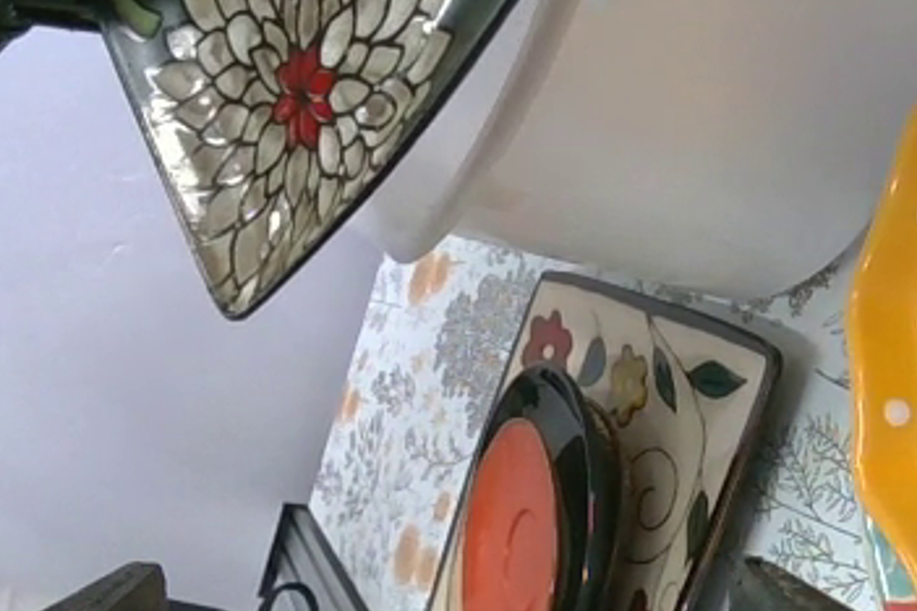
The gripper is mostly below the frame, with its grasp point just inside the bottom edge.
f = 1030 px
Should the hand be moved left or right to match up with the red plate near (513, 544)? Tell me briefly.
My answer: right.
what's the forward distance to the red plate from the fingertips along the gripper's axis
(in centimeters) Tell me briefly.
The red plate is 17.7 cm ahead.
